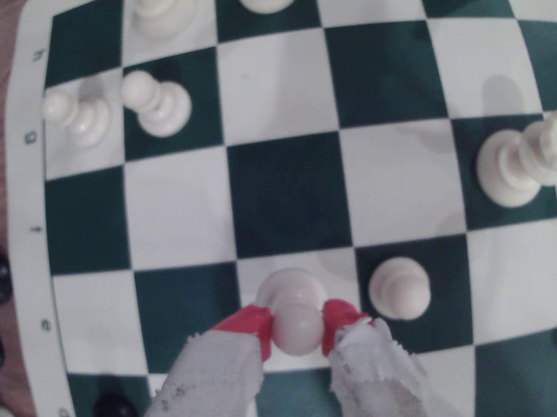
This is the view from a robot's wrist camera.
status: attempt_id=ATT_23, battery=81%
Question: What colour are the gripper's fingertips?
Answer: Pinkish red

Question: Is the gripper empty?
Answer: No, it isn't.

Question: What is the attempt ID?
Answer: ATT_23

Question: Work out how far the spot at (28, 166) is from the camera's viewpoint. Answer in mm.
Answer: about 169 mm

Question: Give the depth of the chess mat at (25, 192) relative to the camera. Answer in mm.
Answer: about 168 mm

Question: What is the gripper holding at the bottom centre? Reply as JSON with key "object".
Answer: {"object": "white chess piece"}

